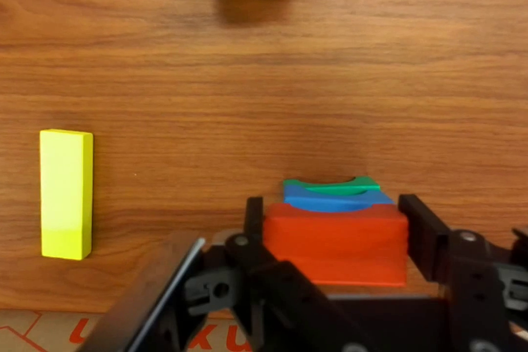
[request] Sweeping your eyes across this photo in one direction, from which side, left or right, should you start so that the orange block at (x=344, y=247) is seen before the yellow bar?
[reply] Right.
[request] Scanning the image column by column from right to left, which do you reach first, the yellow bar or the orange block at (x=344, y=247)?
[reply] The orange block.
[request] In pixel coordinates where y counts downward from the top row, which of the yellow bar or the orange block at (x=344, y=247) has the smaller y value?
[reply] The yellow bar.
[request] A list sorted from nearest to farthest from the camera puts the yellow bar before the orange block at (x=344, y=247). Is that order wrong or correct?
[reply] Wrong.
